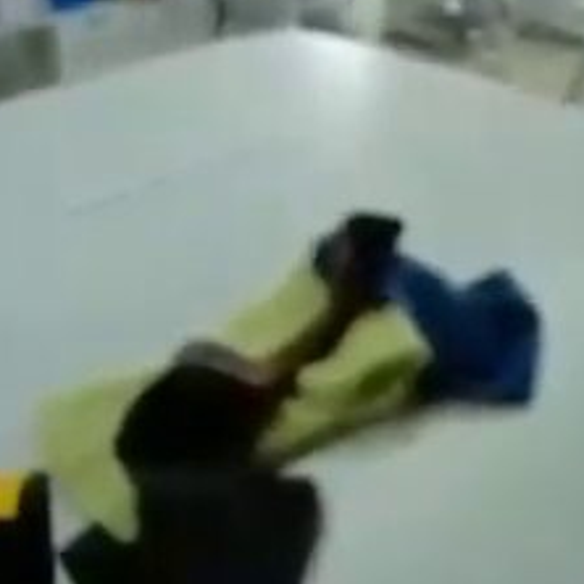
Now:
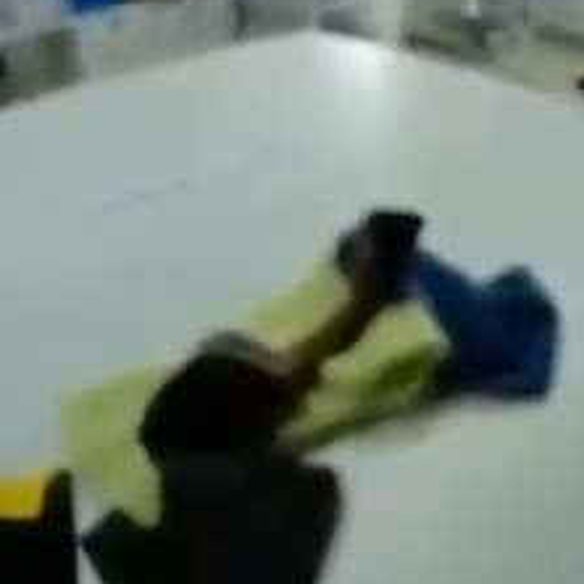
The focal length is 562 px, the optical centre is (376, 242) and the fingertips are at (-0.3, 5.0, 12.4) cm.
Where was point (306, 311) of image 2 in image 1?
[284, 318]
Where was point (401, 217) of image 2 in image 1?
[380, 220]
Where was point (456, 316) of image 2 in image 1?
[437, 322]
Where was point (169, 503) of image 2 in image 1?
[147, 519]
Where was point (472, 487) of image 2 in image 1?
[455, 497]
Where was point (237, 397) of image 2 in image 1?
[213, 412]
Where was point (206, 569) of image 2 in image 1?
out of view
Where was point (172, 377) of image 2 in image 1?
[150, 385]
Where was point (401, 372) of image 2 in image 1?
[381, 379]
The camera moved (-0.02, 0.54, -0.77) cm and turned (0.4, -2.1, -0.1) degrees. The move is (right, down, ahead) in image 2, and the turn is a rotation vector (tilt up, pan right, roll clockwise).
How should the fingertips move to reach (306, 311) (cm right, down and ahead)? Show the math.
Match in image 1: (284, 318)
Lens distortion: small
With the camera's turn undone = (284, 318) rotated by (-0.4, 2.1, 0.1) degrees = (305, 321)
Shift in y = 321 - 311 = 10 px
Pixels from centre = 321 - 242 = 79 px
Depth = (focal length * move down - pixels from centre * move ahead) / shift = (562 * 0.54 - 79 * (-0.77)) / 10 = (303.48 - (-60.83)) / 10 = 364.31 / 10 = 36.4 cm
Right of the camera = (x - centre x) * depth / focal length = (306 - 376) * 36.4 / 562 = -4.5 cm
Down from the camera = (y - centre y) * depth / focal length = (311 - 242) * 36.4 / 562 = 4.5 cm
From the fingertips = (right, down, depth) - fingertips = (-4.5, 4.5, 36.4) - (-0.3, 5.0, 12.4) = (-4.2, -0.5, 24.0) cm
Between the fingers? no
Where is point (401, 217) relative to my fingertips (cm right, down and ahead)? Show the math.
Match in image 1: (380, 220)
Lens distortion: small
With the camera's turn undone = (380, 220) rotated by (-0.4, 2.1, 0.1) degrees = (401, 224)
Shift in y = 224 - 217 = 7 px, too small to triangulate
Depth ~ 37.4 cm
Right of the camera = (x - centre x) * depth / focal length = (401 - 376) * 37.4 / 562 = 1.7 cm
Down from the camera = (y - centre y) * depth / focal length = (217 - 242) * 37.4 / 562 = -1.7 cm
From the fingertips = (right, down, depth) - fingertips = (1.7, -1.7, 37.4) - (-0.3, 5.0, 12.4) = (2.0, -6.7, 25.0) cm
Between the fingers? no
